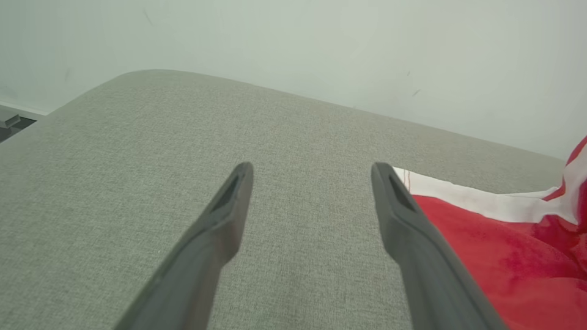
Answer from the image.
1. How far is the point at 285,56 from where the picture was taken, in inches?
About 22.7in.
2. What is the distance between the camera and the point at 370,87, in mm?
That's 597mm.
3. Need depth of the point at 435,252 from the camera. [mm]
Roughly 68mm from the viewpoint.
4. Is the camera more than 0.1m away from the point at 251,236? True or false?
True
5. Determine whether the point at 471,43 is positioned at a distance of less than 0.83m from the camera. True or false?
True
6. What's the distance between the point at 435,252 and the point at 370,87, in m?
Around 0.573m.
